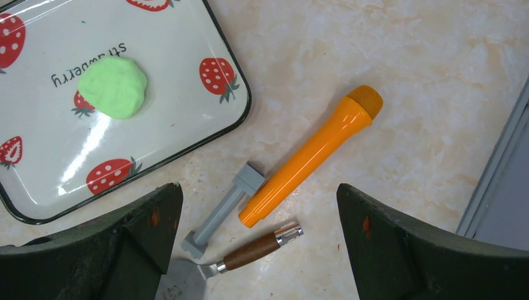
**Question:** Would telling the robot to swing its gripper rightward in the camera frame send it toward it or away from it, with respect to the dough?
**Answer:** away from it

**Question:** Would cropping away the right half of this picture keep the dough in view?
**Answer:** yes

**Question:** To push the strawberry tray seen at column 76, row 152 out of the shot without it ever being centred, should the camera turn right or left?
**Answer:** right

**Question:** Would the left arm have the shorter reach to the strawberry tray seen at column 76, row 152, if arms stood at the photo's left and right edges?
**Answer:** yes

